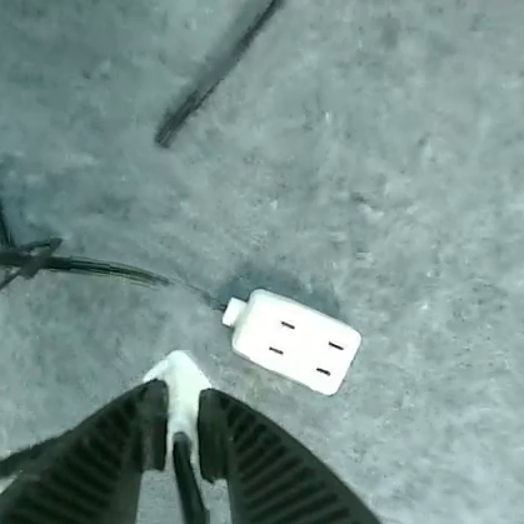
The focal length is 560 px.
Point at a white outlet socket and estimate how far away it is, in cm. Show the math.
Pixel: (293, 343)
Edges: (226, 310), (349, 365)
Apparent span = √((349 − 226)² + (365 − 310)²) = 135 px
True span ≈ 5.6 cm
Distance = focal length × true span / apparent span = 560 × 5.6 / 135 = 23.2 cm
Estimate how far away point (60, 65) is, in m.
0.234
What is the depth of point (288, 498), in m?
0.093
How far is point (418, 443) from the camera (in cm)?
25.4
